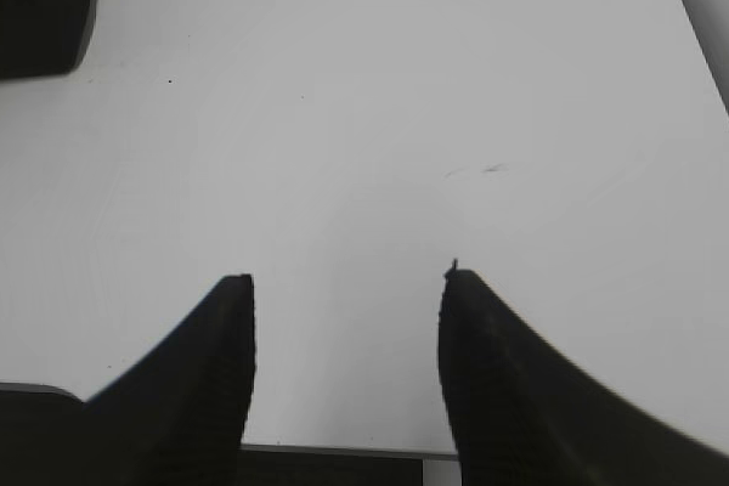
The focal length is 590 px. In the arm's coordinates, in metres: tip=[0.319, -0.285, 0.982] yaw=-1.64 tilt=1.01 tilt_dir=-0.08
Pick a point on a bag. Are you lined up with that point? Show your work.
Bag: at (26, 1)
Where the gripper would land, going straight down: (339, 454)
Error right in the image ≈ -0.156 m
Error up in the image ≈ 0.203 m
Image right, in the arm's axes = (cos(yaw), sin(yaw)) = (cos(-1.64), sin(-1.64)) = (-0.069, -0.998)
Image up, in the arm's axes = (-sin(yaw), cos(yaw)) = (0.998, -0.069)
Move = error right × image right + error up × image up = -0.156 × (-0.069, -0.998) + 0.203 × (0.998, -0.069) = (0.213, 0.142) m
New position = tip + move = (0.319, -0.285) + (0.213, 0.142) = (0.532, -0.143) m
Distance to move = √(0.213² + 0.142²) = 0.256 m
Lined up (within 0.02 m)? 0.256 ≥ 0.02, so no
